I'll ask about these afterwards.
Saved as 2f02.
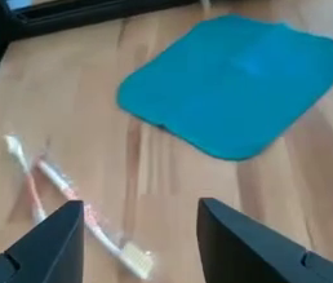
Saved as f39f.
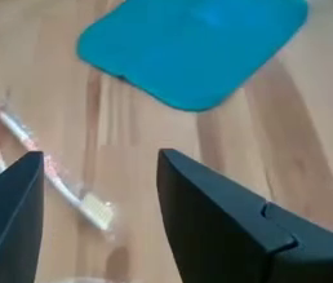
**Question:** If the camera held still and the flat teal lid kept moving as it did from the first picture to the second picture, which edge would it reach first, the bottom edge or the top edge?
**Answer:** The top edge.

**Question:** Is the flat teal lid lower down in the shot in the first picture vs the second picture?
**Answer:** Yes.

